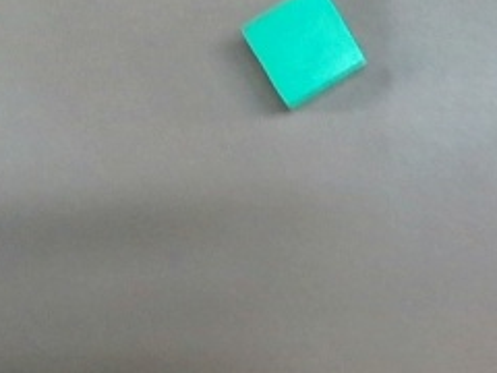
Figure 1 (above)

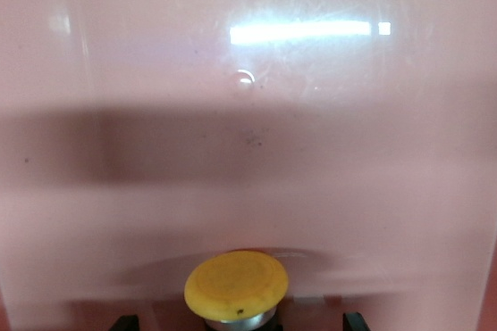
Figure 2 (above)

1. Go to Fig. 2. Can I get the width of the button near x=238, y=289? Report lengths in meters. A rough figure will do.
0.04 m
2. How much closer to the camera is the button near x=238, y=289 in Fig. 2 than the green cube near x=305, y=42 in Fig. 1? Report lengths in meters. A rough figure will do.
0.29 m
